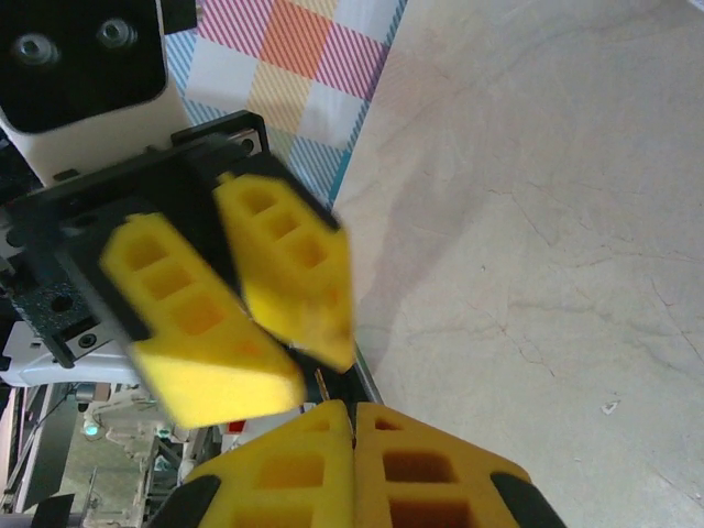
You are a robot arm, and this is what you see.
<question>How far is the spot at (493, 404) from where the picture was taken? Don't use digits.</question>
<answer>twelve inches</answer>
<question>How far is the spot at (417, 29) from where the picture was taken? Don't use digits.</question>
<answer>twenty-one inches</answer>
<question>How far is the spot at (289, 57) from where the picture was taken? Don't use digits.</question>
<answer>twenty-six inches</answer>
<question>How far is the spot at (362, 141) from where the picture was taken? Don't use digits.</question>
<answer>twenty-five inches</answer>
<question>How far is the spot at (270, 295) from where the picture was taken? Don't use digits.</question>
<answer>five inches</answer>
